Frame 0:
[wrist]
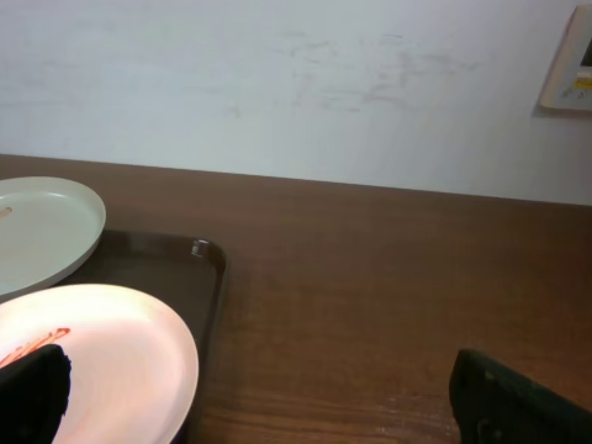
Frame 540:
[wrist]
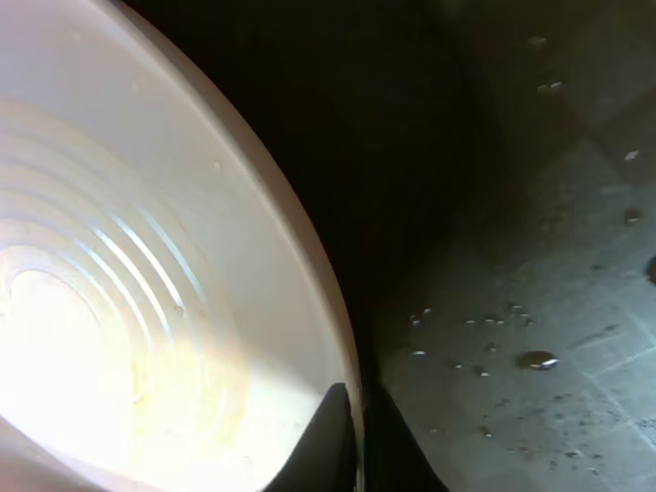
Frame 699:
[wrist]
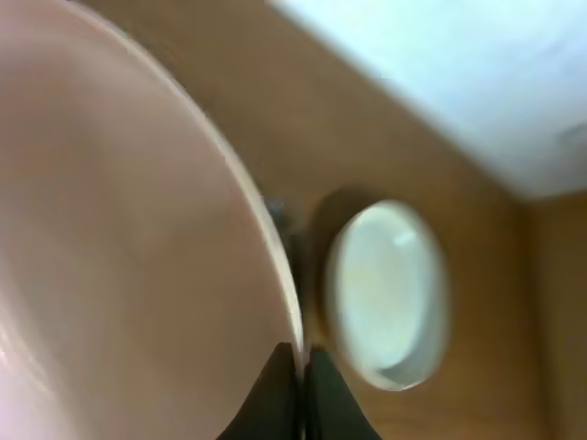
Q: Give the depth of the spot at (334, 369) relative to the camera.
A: 78 millimetres.
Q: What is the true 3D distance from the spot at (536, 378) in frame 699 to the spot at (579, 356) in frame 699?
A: 103 millimetres.
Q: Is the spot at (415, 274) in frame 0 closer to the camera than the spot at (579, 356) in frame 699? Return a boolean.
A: True
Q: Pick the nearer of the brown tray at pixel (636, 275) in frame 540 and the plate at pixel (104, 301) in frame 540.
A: The brown tray.
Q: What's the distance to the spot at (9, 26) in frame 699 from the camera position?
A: 96 millimetres.
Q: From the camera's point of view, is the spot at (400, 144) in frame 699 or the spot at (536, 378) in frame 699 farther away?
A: The spot at (536, 378) in frame 699.
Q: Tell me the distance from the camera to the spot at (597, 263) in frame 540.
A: 72 millimetres.
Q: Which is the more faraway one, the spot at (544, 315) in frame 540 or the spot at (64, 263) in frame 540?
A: The spot at (64, 263) in frame 540.
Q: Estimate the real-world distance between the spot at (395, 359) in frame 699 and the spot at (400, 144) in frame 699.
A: 264 millimetres.
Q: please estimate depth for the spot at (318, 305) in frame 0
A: 372 millimetres.
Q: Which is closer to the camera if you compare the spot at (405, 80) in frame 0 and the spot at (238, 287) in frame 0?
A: The spot at (238, 287) in frame 0.
